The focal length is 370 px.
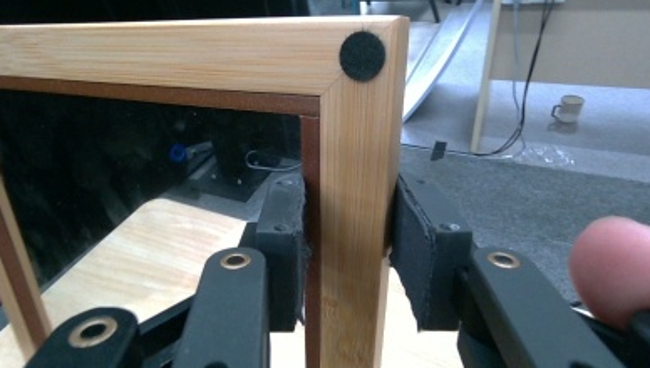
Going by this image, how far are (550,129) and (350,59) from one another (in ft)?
6.016

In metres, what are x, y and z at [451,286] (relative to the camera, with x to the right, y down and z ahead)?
(0.027, 0.022, 0.078)

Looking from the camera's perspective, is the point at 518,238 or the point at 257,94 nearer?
the point at 257,94

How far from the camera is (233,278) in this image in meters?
0.063

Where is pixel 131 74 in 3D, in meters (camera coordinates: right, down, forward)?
(-0.056, -0.032, 0.105)

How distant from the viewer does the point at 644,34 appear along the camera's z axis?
1070mm

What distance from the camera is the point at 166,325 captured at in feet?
0.211

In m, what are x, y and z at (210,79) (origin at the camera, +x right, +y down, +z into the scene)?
(-0.029, -0.027, 0.092)

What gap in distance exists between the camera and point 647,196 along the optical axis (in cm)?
125.3

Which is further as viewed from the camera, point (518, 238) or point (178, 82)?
point (518, 238)

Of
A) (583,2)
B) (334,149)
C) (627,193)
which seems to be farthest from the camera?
(627,193)

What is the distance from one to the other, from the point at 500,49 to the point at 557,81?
0.723 feet

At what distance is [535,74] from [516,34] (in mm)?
160

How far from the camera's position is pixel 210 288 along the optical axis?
61mm

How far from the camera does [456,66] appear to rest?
2.224 metres

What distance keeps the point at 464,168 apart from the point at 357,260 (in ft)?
4.915

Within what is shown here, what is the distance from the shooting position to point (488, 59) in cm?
130.5

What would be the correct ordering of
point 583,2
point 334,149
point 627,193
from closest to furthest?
point 334,149 → point 583,2 → point 627,193

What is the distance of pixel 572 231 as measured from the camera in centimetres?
117.8

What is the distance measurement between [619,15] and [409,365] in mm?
1275

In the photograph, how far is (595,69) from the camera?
1178 mm

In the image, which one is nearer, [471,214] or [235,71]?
[235,71]
